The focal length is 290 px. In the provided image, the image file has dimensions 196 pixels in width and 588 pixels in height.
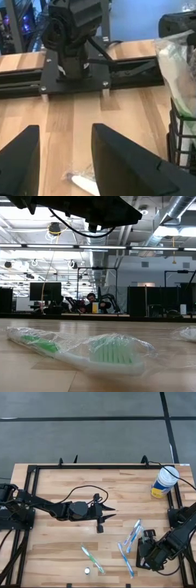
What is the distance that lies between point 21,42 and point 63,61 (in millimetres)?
1499

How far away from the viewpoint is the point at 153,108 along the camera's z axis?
18.84 inches

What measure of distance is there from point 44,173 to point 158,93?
239 mm

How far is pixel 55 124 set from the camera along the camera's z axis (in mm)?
460

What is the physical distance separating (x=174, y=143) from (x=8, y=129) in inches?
9.87

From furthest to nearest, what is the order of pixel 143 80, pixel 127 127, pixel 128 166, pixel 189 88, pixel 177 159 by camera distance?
pixel 143 80
pixel 127 127
pixel 177 159
pixel 189 88
pixel 128 166

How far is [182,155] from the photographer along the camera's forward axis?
346 millimetres

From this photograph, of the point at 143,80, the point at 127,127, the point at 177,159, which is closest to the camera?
the point at 177,159

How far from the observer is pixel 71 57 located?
484mm

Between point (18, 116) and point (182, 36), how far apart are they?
0.324 metres

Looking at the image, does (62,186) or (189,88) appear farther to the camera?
(62,186)

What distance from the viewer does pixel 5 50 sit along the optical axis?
242.0 centimetres

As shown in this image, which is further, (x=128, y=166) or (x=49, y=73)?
(x=49, y=73)

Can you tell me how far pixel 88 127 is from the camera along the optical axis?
44.9cm

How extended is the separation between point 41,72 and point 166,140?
26.8cm

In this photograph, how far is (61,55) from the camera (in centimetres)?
48.2

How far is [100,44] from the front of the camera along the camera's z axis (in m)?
0.627

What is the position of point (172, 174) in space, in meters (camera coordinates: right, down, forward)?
(0.017, 0.018, 0.072)

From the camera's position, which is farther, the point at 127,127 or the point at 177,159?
the point at 127,127

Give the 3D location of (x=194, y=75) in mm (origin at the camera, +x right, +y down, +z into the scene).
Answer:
(86, -21, 283)

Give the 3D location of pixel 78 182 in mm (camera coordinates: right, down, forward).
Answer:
(-25, 103, 363)

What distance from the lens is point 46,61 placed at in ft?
1.888

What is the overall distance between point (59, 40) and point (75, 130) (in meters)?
0.145
